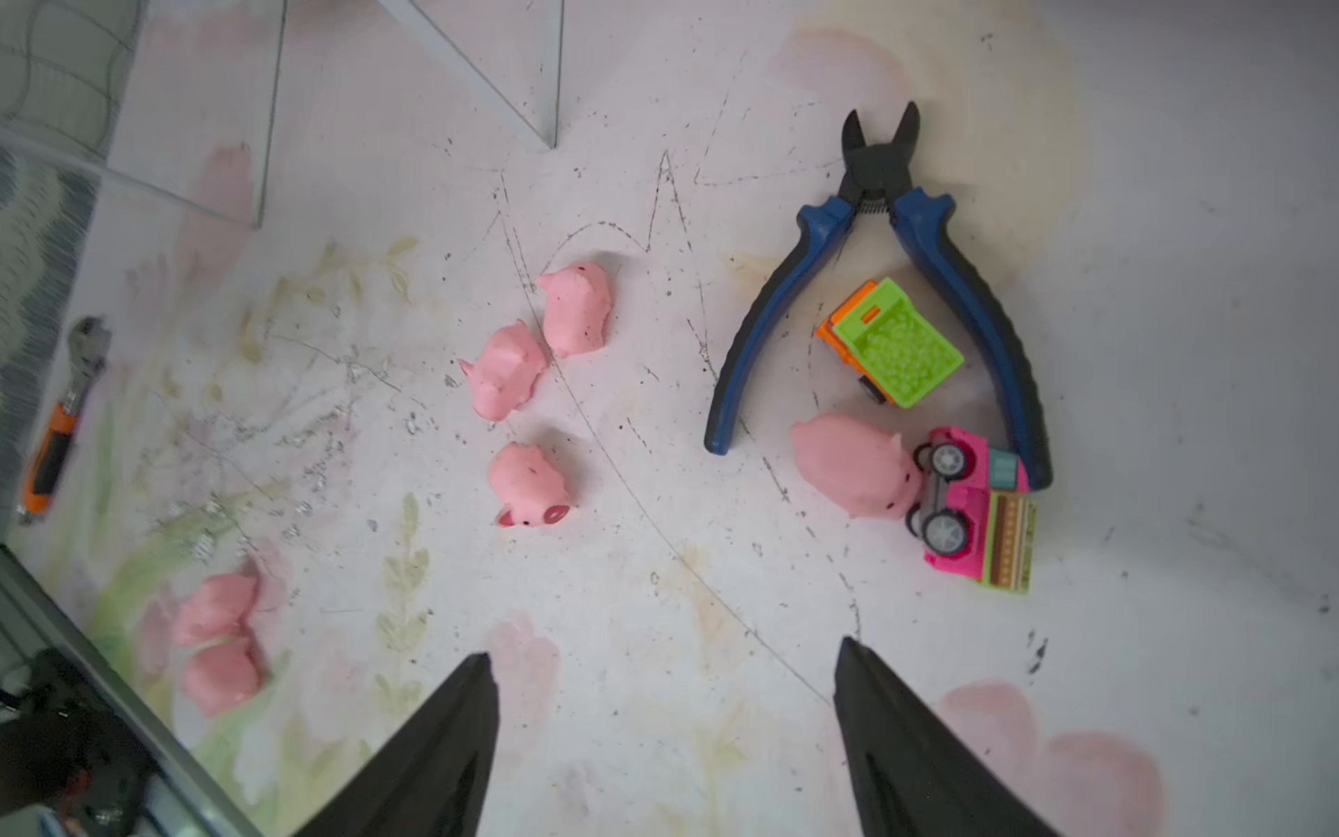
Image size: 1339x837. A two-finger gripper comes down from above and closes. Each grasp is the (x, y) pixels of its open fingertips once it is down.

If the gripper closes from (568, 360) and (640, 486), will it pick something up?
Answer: No

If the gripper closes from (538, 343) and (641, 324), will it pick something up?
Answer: No

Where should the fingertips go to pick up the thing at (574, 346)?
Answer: [[550, 266], [619, 377]]

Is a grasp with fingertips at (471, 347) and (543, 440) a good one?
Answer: Yes

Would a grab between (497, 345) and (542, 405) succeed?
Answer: Yes

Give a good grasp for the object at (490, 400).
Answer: [[484, 435], [529, 301]]

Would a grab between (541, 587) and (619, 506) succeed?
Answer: No

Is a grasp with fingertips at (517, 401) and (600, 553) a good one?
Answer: No

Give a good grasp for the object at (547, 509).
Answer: [[515, 437], [550, 545]]

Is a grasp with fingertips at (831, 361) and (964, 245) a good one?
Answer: No

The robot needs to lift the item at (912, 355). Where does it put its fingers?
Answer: [[834, 393], [935, 306]]

